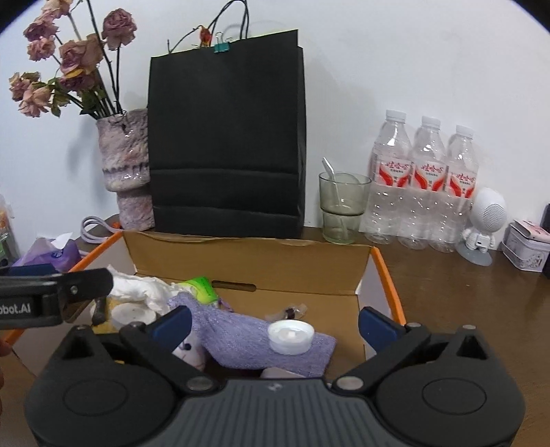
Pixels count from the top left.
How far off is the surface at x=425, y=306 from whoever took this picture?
27.5 cm

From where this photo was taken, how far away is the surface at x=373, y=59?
31.0 cm

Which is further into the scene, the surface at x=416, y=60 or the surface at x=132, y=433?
the surface at x=416, y=60

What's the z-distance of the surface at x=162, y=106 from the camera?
32.4 cm

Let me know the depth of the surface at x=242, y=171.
34.7 cm

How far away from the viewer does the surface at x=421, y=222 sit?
38.6 cm

